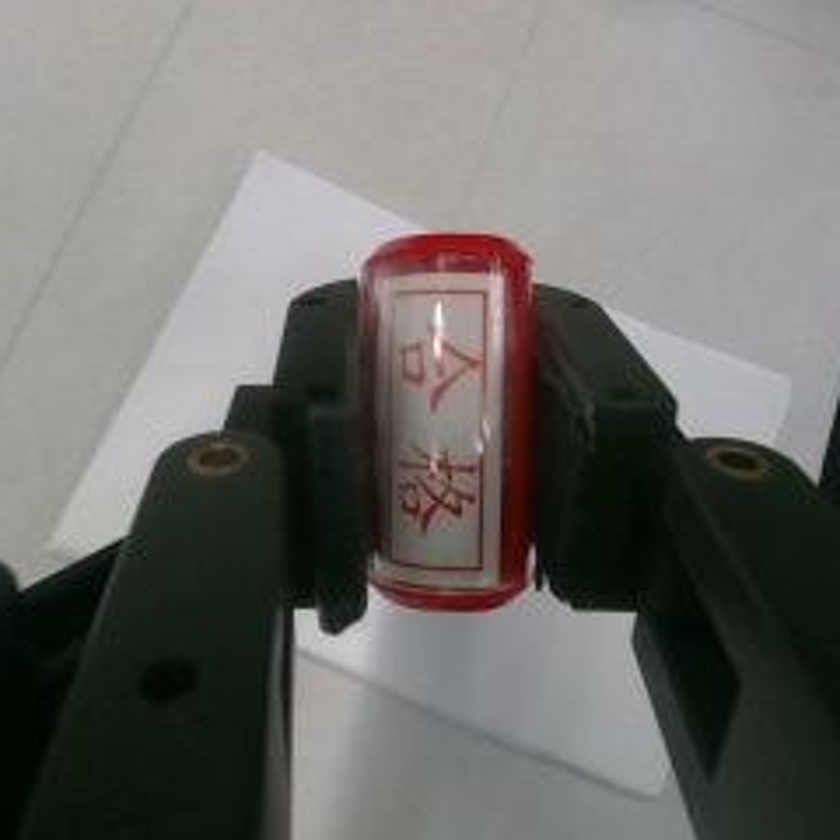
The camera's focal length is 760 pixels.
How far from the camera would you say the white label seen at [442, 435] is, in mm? 96 millimetres
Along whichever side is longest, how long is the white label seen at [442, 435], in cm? 4.0 centimetres
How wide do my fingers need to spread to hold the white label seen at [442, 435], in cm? 1.5 centimetres
